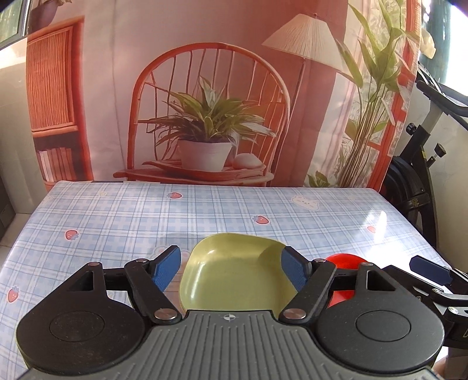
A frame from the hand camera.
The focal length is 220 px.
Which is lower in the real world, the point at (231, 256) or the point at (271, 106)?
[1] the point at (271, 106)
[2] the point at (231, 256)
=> [2]
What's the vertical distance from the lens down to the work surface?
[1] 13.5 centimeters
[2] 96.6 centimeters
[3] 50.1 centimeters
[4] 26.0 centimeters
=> [4]
